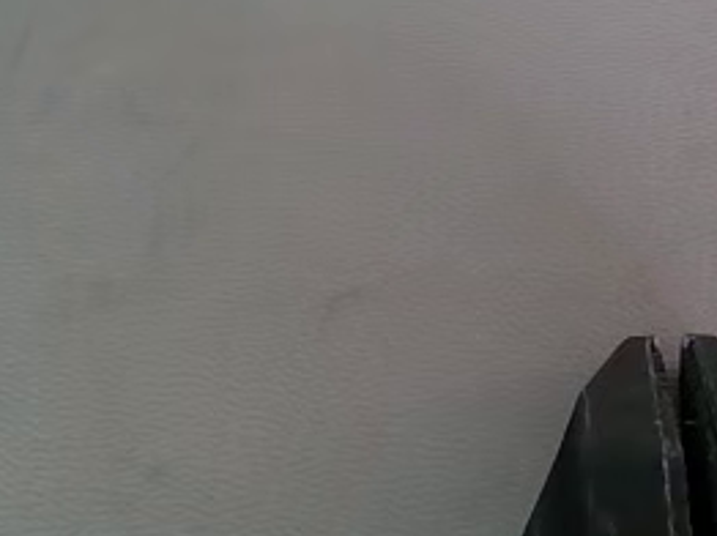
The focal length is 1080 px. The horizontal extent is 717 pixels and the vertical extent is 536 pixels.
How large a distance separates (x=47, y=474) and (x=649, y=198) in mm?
64

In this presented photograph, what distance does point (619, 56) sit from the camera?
11.6 cm

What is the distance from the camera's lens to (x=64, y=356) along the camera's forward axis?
0.112m

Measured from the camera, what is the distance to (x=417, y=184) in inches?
4.48

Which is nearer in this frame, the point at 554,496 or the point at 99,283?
the point at 554,496

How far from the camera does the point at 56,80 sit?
127 millimetres

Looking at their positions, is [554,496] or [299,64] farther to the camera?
[299,64]

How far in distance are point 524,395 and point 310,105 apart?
0.133ft

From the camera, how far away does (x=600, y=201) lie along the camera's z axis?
109 millimetres

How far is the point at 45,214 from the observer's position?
11.9cm

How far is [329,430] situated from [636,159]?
0.137ft

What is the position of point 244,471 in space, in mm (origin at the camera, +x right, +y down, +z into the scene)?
(-10, 19, 104)

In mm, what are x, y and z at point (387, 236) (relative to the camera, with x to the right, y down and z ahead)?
(3, -3, 112)

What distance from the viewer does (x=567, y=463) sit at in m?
0.077

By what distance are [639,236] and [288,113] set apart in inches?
1.59

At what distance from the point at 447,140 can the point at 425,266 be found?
0.015 m

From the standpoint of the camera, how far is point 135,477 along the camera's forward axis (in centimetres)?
10.5

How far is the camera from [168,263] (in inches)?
4.52

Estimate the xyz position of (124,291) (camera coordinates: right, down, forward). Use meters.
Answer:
(-0.023, 0.002, 0.114)
